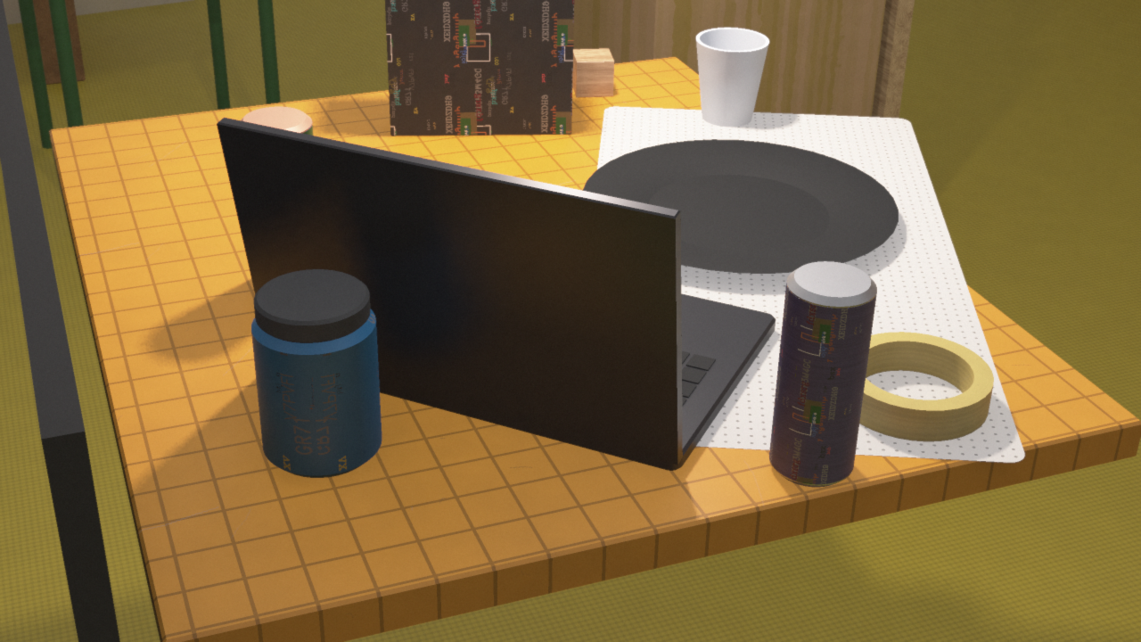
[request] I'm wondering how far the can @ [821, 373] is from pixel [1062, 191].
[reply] Approx. 2387 mm.
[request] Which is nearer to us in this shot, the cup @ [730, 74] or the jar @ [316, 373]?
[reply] The jar.
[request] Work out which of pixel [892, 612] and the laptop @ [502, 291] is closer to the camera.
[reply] The laptop @ [502, 291].
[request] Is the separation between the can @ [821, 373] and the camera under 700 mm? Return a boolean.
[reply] False
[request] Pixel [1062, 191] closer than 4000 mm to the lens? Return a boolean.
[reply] True
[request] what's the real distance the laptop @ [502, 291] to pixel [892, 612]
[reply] Approx. 1196 mm.
